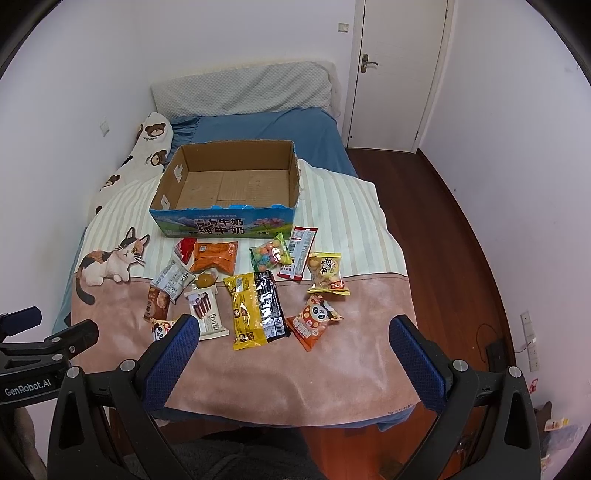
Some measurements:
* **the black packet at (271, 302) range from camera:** 482 mm
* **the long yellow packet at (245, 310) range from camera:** 467 mm
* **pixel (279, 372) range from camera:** 406 mm
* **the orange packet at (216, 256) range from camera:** 529 mm
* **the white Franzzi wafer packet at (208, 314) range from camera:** 469 mm
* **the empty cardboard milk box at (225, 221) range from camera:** 497 mm
